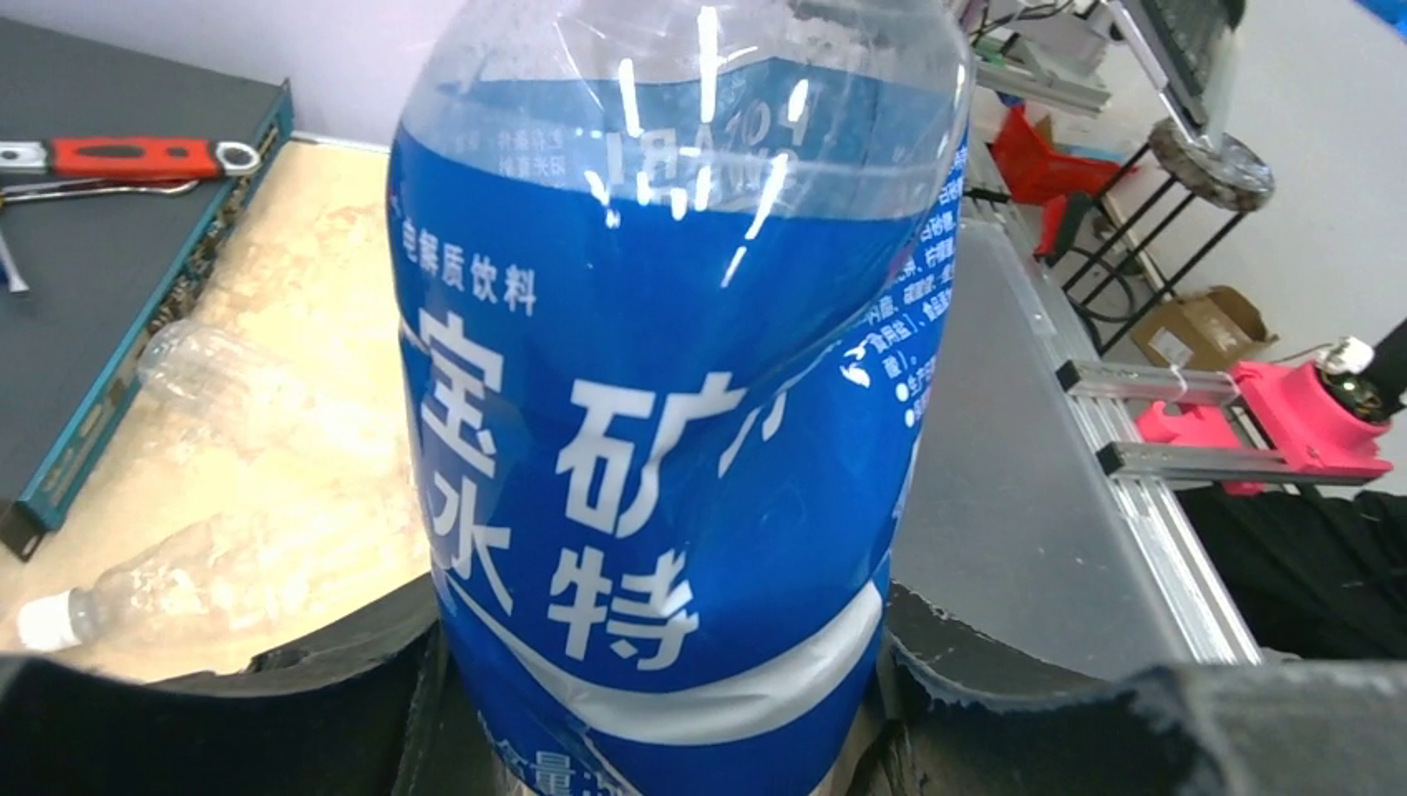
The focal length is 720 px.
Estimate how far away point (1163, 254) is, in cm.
253.3
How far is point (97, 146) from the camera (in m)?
0.536
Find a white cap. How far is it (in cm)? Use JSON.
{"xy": [42, 622], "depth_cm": 38.4}
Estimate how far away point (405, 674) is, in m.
0.072
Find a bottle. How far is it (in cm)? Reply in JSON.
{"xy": [676, 174], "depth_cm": 5.4}
